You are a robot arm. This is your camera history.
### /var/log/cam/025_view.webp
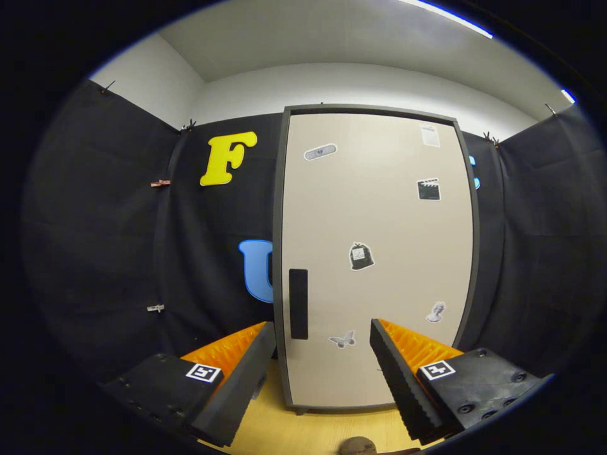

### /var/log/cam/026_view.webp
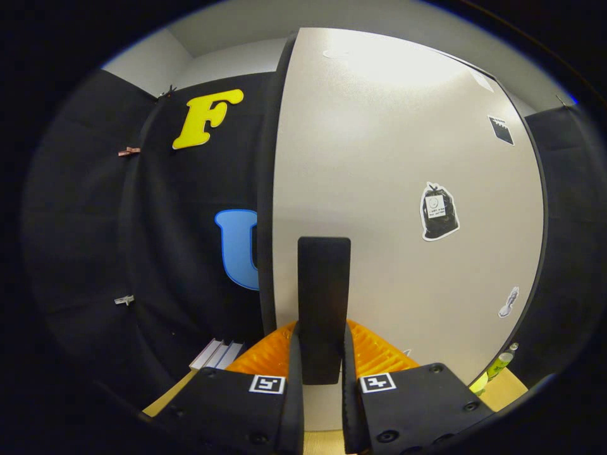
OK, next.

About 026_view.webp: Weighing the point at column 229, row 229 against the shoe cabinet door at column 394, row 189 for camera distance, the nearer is the shoe cabinet door at column 394, row 189.
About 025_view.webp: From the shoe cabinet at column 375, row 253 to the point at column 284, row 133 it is 30.1 centimeters.
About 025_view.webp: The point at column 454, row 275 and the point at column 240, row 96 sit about 139.2 centimeters from each other.
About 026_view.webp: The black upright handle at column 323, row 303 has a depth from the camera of 11.3 centimeters.
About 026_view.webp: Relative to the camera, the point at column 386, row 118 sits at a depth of 14.7 centimeters.
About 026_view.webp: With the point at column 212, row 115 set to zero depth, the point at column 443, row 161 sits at -46.8 centimeters.
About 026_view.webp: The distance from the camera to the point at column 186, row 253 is 62.4 centimeters.
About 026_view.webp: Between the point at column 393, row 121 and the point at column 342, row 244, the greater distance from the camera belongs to the point at column 393, row 121.
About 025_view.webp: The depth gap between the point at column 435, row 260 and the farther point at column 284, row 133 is 6.4 centimeters.
